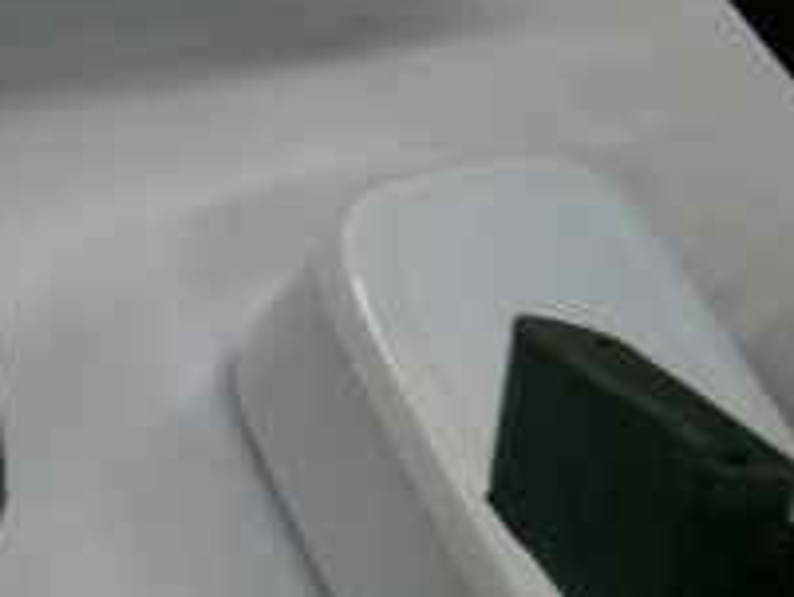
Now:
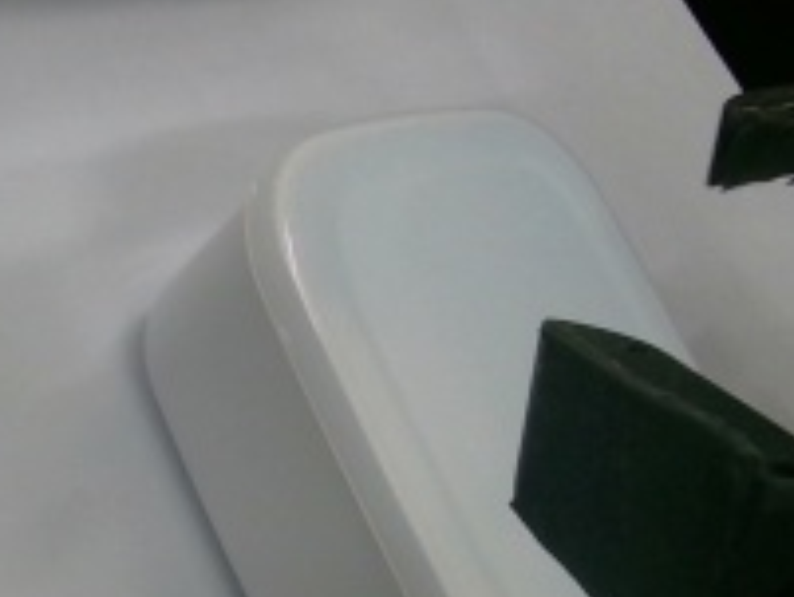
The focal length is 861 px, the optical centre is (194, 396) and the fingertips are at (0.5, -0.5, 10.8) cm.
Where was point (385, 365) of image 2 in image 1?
[448, 385]
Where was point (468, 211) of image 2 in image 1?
[523, 249]
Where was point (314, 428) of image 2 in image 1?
[386, 442]
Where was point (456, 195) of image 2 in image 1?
[511, 235]
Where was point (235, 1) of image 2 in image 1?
[308, 73]
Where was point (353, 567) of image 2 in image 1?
[427, 565]
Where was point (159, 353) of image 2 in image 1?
[249, 385]
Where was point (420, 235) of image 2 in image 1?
[478, 271]
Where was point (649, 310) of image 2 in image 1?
[713, 343]
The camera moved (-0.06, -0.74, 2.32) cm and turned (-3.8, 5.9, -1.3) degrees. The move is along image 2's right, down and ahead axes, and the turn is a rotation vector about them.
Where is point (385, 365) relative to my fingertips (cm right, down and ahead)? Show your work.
Same point in image 1: (448, 385)
Lens distortion: small
Without the rotation = (448, 385) rotated by (3.8, -5.9, 1.3) degrees = (356, 333)
Parallax in y = 333 - 365 = -32 px
Pixels from centre = 333 - 396 = -63 px
Depth = (focal length * move down - pixels from centre * move ahead) / parallax = (861 * (-0.74) - (-63) * 2.32) / (-32) = (-637.14 - (-146.16)) / (-32) = -490.98 / (-32) = 15.3 cm
Right of the camera = (x - centre x) * depth / focal length = (385 - 194) * 15.3 / 861 = 3.4 cm
Down from the camera = (y - centre y) * depth / focal length = (365 - 396) * 15.3 / 861 = -0.6 cm
Offset = (right, down, depth) - fingertips = (3.4, -0.6, 15.3) - (0.5, -0.5, 10.8) = (2.9, -0.1, 4.5) cm
Would the fingertips close on that exact spot? no
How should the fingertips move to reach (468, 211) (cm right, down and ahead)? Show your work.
Same point in image 1: (523, 249)
Lens distortion: small
Without the rotation = (523, 249) rotated by (3.8, -5.9, 1.3) degrees = (432, 202)
Parallax in x = 432 - 468 = -36 px
Pixels from centre = 432 - 194 = 238 px
Depth = (focal length * move right - pixels from centre * move ahead) / parallax = (861 * (-0.06) - 238 * 2.32) / (-36) = (-51.66 - 552.16) / (-36) = -603.82 / (-36) = 16.8 cm
Right of the camera = (x - centre x) * depth / focal length = (468 - 194) * 16.8 / 861 = 5.3 cm
Down from the camera = (y - centre y) * depth / focal length = (211 - 396) * 16.8 / 861 = -3.6 cm
Offset = (right, down, depth) - fingertips = (5.3, -3.6, 16.8) - (0.5, -0.5, 10.8) = (4.8, -3.1, 6.0) cm
Would the fingertips close on that exact spot? no
